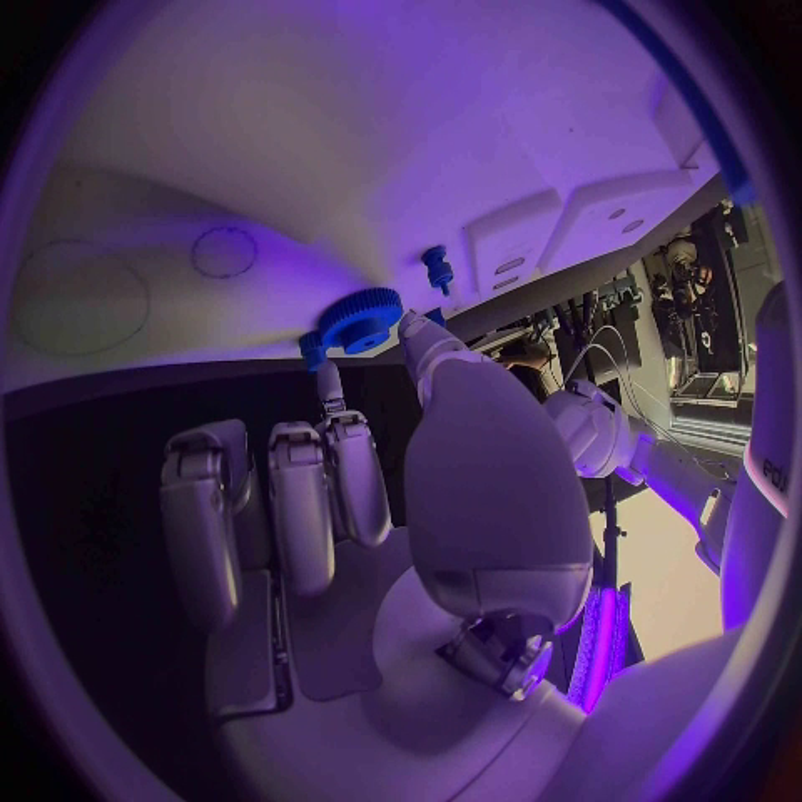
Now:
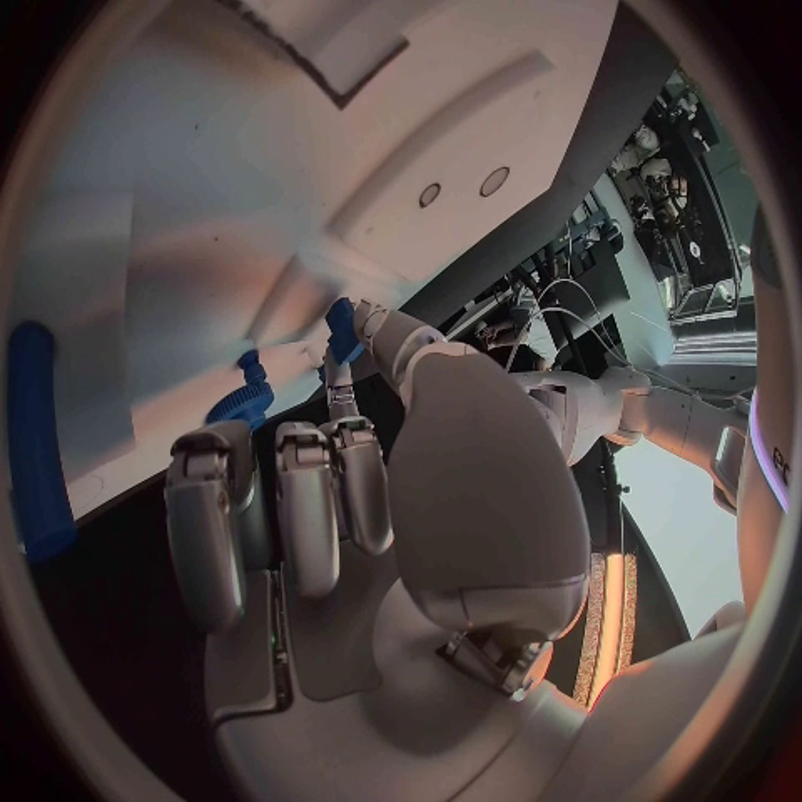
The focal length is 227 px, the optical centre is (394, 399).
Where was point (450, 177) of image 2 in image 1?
[627, 210]
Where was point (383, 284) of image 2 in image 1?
[536, 260]
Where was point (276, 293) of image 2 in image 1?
[525, 207]
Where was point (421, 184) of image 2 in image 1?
[620, 205]
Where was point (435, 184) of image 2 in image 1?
[621, 209]
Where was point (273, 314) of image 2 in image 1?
[511, 222]
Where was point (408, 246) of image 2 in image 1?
[576, 239]
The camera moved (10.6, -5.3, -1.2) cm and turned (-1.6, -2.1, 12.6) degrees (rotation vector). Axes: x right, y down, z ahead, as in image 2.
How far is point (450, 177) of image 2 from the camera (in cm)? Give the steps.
In image 1: (627, 210)
Lens distortion: too large to triangulate
Depth ≈ 8.4 cm
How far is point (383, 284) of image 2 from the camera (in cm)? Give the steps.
In image 1: (536, 260)
Lens distortion: too large to triangulate
Depth ≈ 15.6 cm
